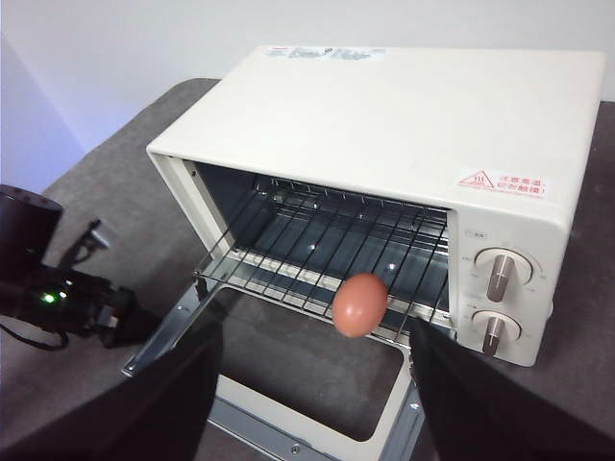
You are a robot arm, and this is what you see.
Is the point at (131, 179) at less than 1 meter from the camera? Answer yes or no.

yes

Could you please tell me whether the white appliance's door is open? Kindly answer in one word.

Yes

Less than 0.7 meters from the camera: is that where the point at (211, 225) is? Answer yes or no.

yes

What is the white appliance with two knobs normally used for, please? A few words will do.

Baking or toasting food

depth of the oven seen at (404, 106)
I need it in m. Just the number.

0.369

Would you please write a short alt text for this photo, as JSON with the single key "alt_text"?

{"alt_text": "A white toaster oven with its door open and a reddish-brown oval object on the wire rack."}

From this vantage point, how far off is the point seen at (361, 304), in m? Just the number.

0.369

